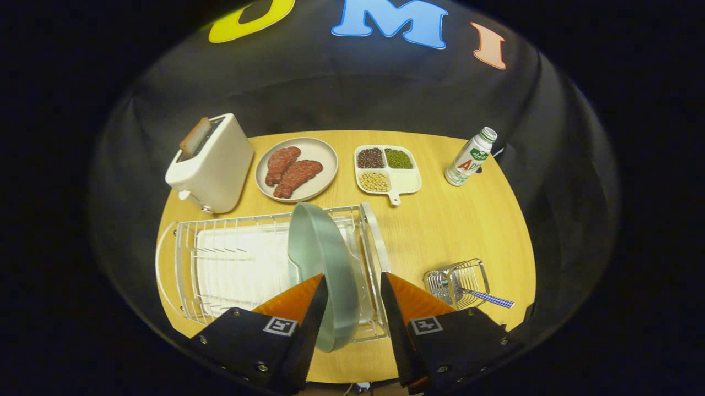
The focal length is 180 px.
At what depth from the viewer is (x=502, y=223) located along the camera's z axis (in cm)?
38.0

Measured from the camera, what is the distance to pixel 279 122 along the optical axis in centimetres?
50.3

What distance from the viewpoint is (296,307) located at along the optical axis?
0.084 metres

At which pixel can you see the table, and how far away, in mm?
(440,231), 360 mm

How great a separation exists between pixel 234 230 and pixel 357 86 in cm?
55.0

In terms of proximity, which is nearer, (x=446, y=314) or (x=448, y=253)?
(x=446, y=314)

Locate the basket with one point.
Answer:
(457, 282)

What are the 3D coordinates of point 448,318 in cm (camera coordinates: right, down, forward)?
(4.4, 6.3, 6.3)

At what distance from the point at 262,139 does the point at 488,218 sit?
27.51 inches

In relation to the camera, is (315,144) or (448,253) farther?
(315,144)

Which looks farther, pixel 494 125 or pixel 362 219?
pixel 494 125

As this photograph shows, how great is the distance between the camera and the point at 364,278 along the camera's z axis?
29.8 centimetres

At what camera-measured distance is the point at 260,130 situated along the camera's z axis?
19.95 inches

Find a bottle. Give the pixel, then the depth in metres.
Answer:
(471, 157), 0.329 metres

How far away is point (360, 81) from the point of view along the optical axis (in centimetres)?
41.1

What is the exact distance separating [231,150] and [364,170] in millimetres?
316

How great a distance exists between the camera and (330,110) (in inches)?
19.86

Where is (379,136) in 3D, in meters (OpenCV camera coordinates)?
(0.066, -0.237, 0.503)

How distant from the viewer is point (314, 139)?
43.4 cm

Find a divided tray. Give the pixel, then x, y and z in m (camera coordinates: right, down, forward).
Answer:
(388, 170), at (0.072, -0.093, 0.410)

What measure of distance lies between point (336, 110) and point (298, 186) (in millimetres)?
335

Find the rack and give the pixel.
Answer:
[237, 264]
